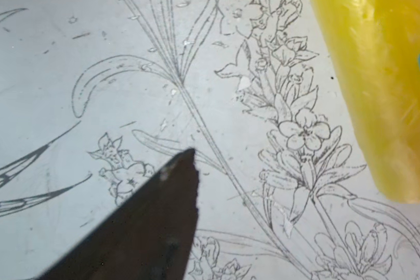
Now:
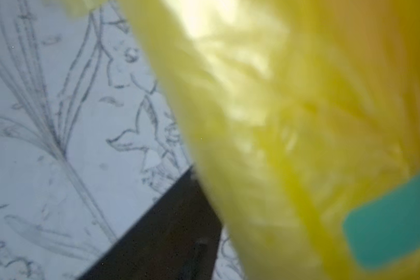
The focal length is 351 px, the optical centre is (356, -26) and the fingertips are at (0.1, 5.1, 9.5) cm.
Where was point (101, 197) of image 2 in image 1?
[205, 111]
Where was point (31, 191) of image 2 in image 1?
[154, 110]
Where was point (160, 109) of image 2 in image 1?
[254, 48]
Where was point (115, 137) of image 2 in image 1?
[220, 68]
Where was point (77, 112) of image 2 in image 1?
[195, 52]
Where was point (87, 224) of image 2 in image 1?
[193, 132]
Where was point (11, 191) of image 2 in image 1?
[139, 111]
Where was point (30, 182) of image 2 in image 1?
[154, 104]
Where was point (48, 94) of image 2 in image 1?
[176, 40]
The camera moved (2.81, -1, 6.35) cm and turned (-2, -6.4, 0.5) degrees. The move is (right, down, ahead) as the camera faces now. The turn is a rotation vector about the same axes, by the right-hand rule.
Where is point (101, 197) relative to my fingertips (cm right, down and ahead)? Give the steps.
Match in image 1: (205, 111)
Lens distortion: small
Corrected for the turn = (205, 111) rotated by (2, 6.4, -0.5) degrees = (252, 93)
Shift in x = 252 − 101 = 151 px
Pixels from centre = 252 − 356 = -104 px
Depth = (focal length × move right − pixels from centre × move ahead) ÷ shift = (351 × 2.81 − (-104) × 6.35) ÷ 151 = (986.31 − (-660.4)) ÷ 151 = 1646.71 ÷ 151 = 10.9 cm
Right of the camera ≈ -7.9 cm
Down from the camera ≈ 6.5 cm
Offset = (right, down, depth) − fingertips = (-7.9, 6.5, 10.9) − (0.1, 5.1, 9.5) = (-8.0, 1.4, 1.4) cm
Is that point where the fingertips would close? no
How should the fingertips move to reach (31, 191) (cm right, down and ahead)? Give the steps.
Match in image 1: (154, 110)
Lens distortion: small
Corrected for the turn = (154, 110) rotated by (2, 6.4, -0.5) degrees = (206, 91)
Shift in x = 206 − 31 = 175 px
Pixels from centre = 206 − 356 = -150 px
Depth = (focal length × move right − pixels from centre × move ahead) ÷ shift = (351 × 2.81 − (-150) × 6.35) ÷ 175 = (986.31 − (-952.5)) ÷ 175 = 1938.81 ÷ 175 = 11.1 cm
Right of the camera ≈ -10.3 cm
Down from the camera ≈ 6.4 cm
Offset = (right, down, depth) − fingertips = (-10.3, 6.4, 11.1) − (0.1, 5.1, 9.5) = (-10.4, 1.3, 1.6) cm
Is that point where the fingertips would close? no
